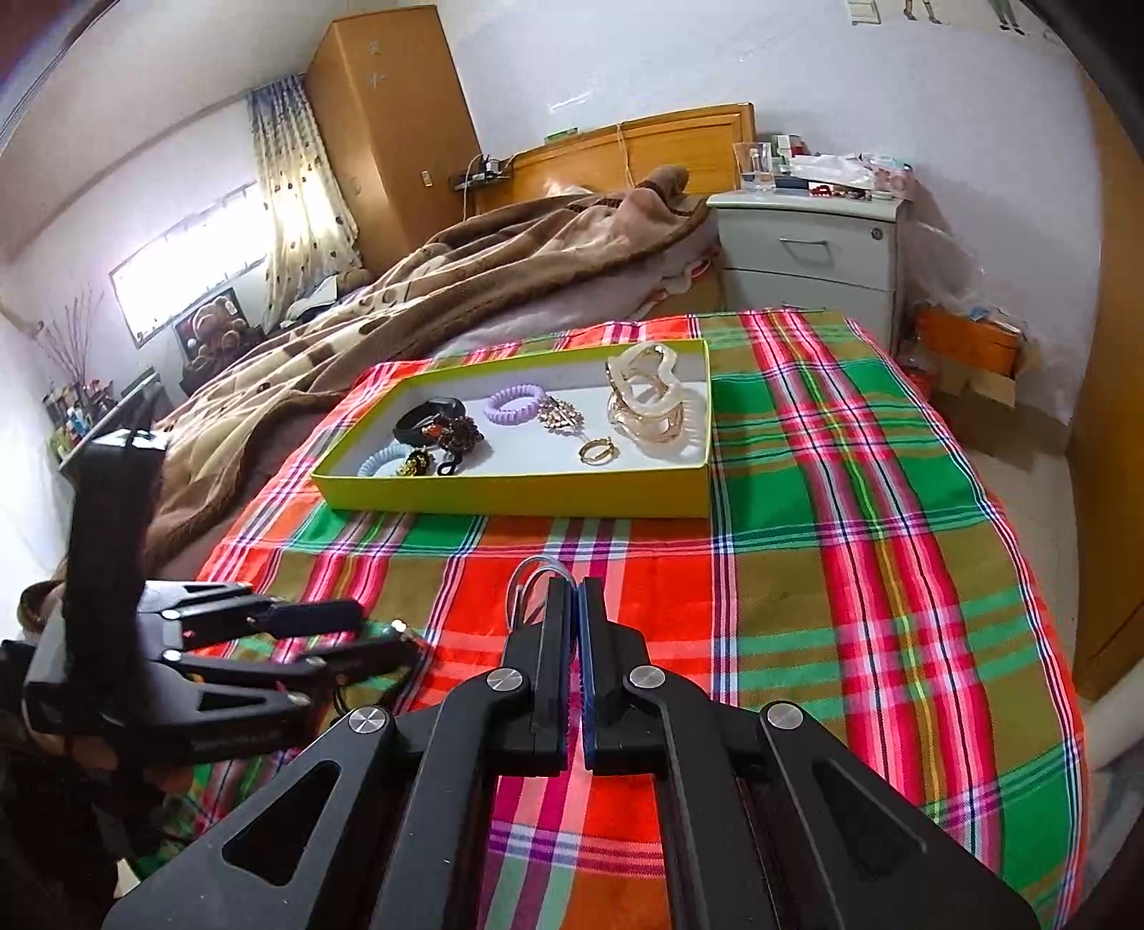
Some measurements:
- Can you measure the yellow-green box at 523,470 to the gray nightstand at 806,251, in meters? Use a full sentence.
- The real-world distance between the yellow-green box at 523,470 and the gray nightstand at 806,251 is approximately 0.765 m.
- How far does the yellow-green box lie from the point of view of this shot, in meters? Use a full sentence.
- Seen from the camera, the yellow-green box lies at a depth of 0.280 m.
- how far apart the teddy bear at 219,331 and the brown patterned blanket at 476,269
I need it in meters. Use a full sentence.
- The segment joining the teddy bear at 219,331 and the brown patterned blanket at 476,269 has a length of 1.694 m.
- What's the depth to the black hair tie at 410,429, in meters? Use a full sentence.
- The black hair tie at 410,429 lies at roughly 0.333 m from the camera.
